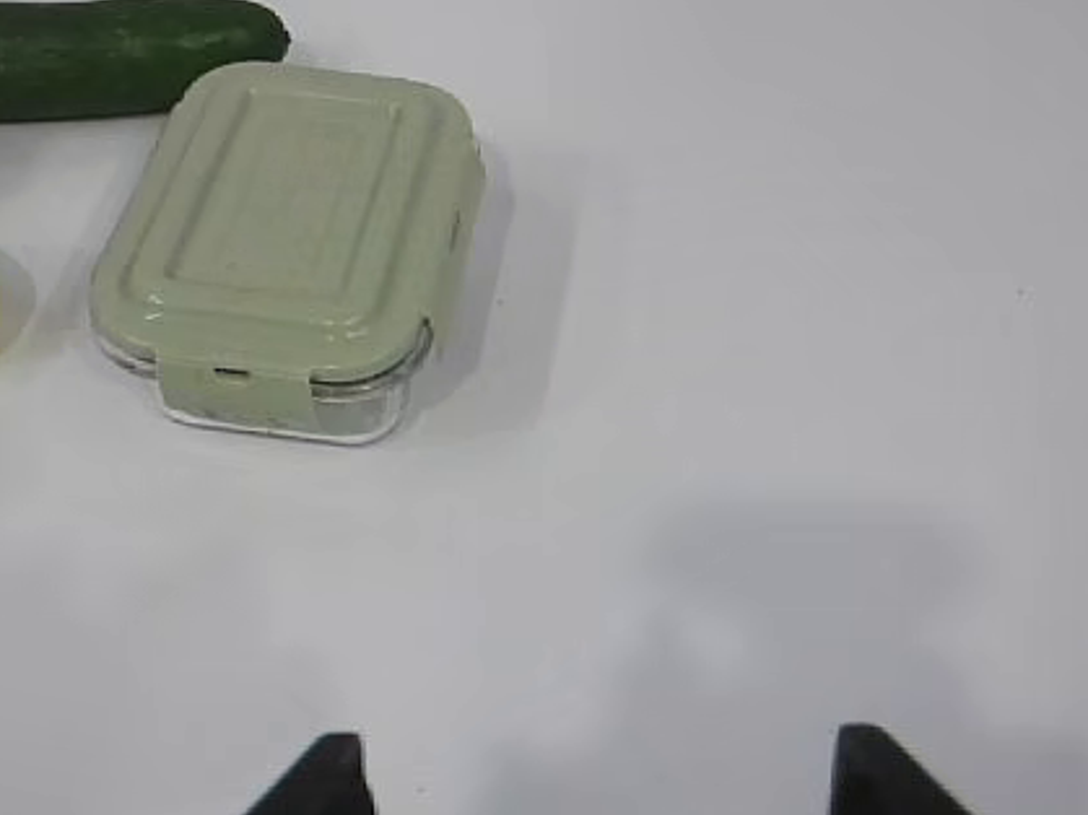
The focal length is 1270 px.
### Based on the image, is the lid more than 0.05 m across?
Yes.

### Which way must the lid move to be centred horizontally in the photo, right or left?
Right.

